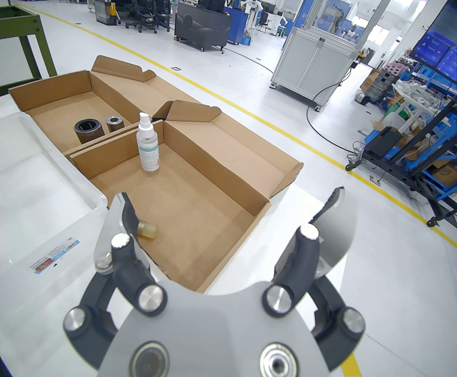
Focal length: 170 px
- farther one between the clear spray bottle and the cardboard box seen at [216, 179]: the cardboard box
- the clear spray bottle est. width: 4.1 cm
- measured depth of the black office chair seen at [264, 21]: 629.4 cm
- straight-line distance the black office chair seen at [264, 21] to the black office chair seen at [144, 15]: 525.8 cm
